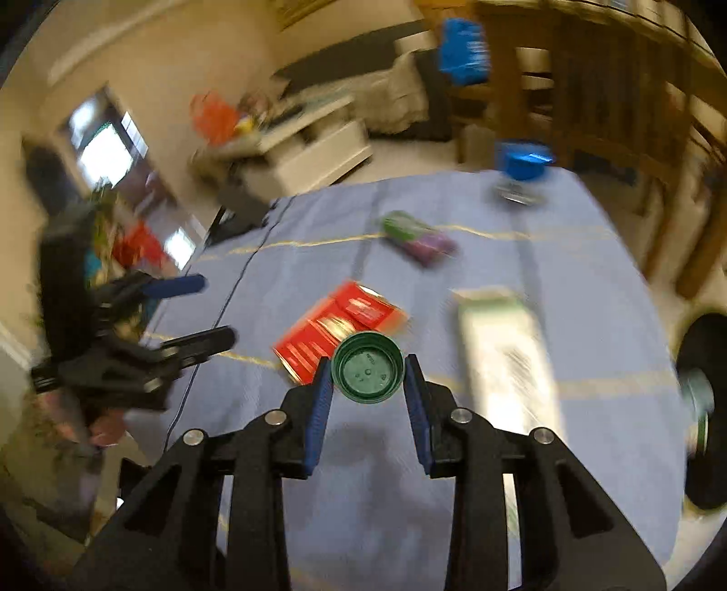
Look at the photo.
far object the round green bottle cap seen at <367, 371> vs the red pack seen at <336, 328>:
the red pack
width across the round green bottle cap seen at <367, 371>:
1.2 inches
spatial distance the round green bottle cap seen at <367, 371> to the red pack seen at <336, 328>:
4.2 inches
